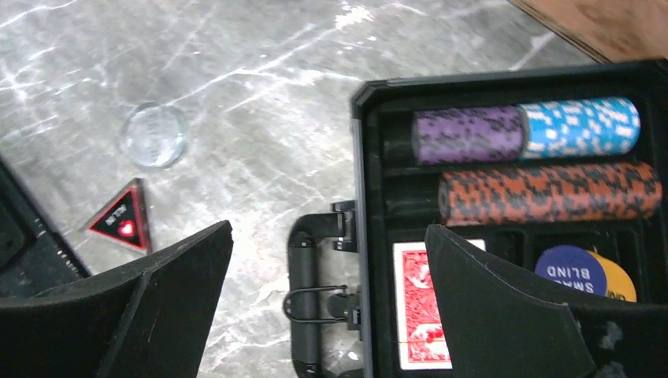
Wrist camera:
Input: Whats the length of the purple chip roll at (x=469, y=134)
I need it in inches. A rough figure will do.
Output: 3 in
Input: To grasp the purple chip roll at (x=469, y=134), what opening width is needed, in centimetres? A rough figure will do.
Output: 4 cm
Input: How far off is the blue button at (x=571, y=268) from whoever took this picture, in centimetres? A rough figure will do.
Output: 24 cm
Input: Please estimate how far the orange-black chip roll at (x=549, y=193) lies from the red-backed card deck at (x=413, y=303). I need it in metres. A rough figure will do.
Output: 0.12 m
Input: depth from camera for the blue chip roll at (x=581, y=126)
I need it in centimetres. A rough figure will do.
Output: 22 cm
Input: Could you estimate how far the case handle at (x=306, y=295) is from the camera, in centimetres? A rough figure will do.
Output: 26 cm
